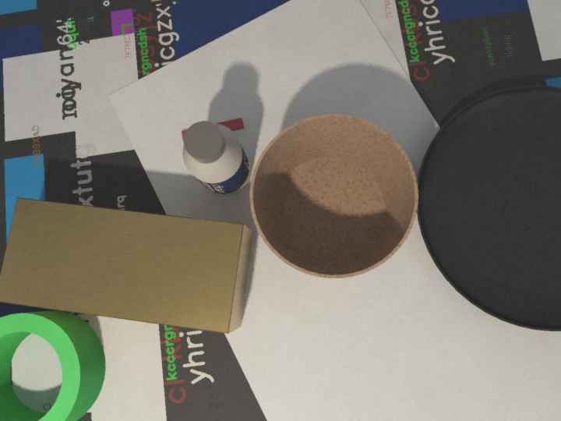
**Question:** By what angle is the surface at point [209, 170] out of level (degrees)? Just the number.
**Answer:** 60

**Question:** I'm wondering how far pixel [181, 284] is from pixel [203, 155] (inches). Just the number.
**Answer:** 4.1

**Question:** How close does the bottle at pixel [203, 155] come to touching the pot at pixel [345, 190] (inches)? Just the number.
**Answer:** 0.7

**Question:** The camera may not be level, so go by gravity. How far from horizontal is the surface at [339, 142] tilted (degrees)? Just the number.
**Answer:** 83

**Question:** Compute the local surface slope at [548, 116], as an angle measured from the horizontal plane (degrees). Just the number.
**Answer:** 22

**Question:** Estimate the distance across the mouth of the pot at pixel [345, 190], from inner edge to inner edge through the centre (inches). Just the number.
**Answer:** 4.8

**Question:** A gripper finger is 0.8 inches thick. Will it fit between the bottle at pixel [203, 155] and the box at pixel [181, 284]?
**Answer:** yep

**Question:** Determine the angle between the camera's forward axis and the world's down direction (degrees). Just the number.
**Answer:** 10

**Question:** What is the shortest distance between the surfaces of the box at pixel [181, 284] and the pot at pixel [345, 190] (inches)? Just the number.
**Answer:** 0.4

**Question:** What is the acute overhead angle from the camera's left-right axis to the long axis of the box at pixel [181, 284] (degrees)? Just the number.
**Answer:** 7

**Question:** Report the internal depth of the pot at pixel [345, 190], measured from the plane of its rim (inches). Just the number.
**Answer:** 3.2

